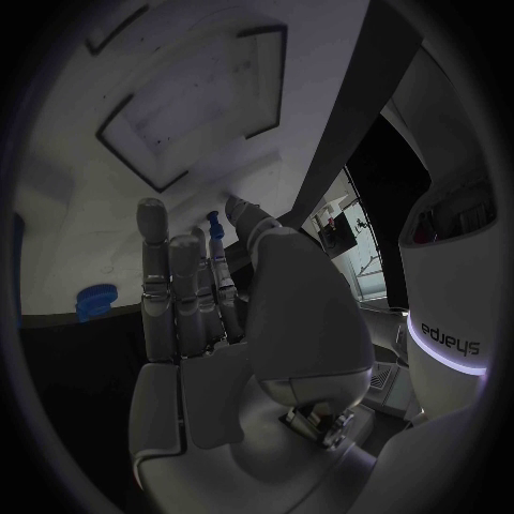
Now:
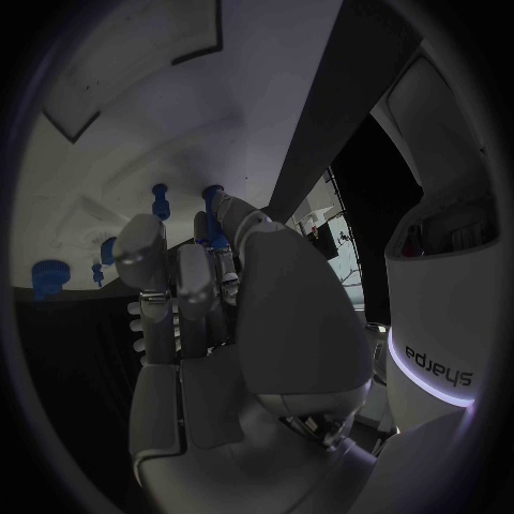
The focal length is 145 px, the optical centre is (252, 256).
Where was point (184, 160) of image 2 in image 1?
[234, 191]
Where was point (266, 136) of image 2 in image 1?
[293, 162]
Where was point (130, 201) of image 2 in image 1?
[185, 227]
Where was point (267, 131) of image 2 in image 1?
[294, 158]
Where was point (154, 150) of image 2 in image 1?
[211, 187]
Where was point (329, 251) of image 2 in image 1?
[347, 240]
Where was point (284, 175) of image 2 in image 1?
[305, 184]
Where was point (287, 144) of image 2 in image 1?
[309, 163]
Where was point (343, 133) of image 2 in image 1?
[353, 142]
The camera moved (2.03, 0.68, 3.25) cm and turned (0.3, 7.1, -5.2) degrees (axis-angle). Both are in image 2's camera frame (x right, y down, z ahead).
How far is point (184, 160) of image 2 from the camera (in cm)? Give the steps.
Match in image 1: (234, 191)
Lens distortion: too large to triangulate
Depth ~ 8.4 cm
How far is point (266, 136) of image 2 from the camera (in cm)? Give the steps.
Match in image 1: (293, 162)
Lens distortion: too large to triangulate
Depth ~ 10.2 cm
